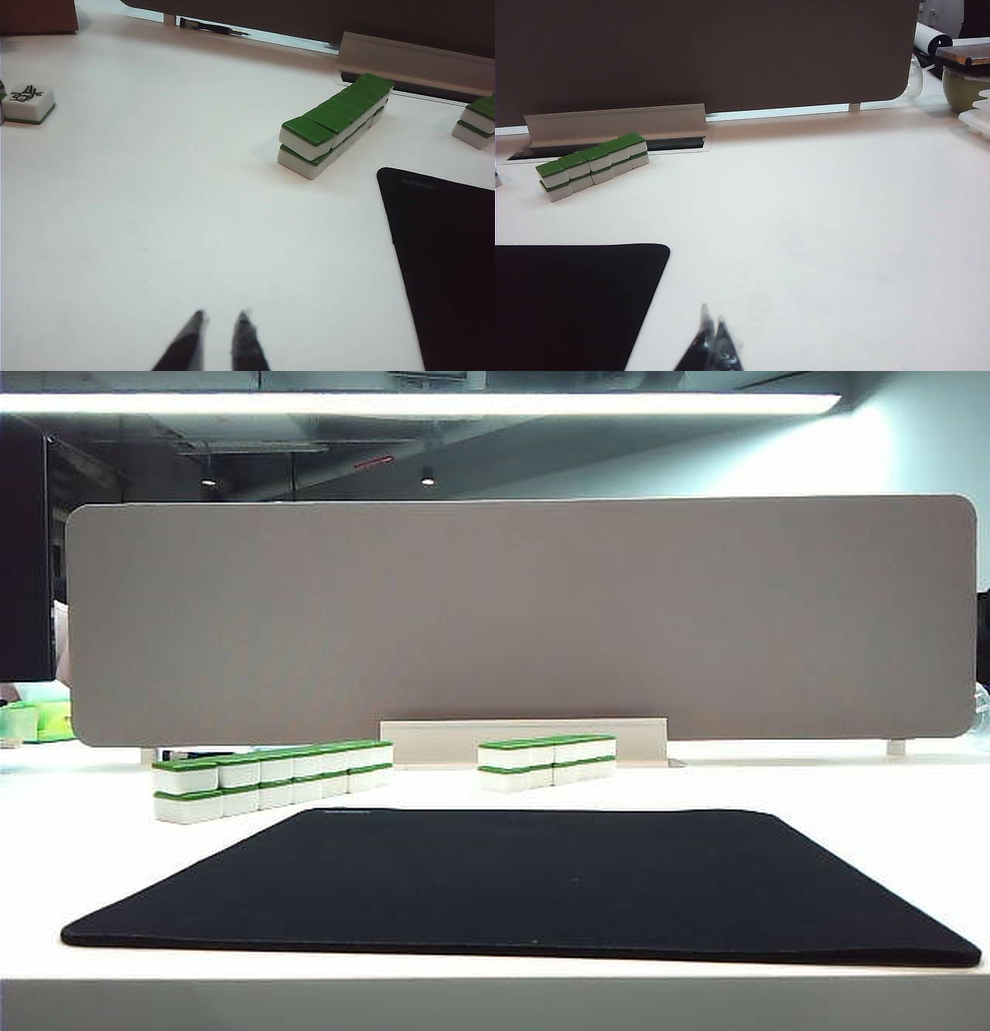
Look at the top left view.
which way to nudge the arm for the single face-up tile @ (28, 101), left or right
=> Left.
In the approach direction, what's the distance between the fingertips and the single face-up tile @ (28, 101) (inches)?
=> About 10.7 in.
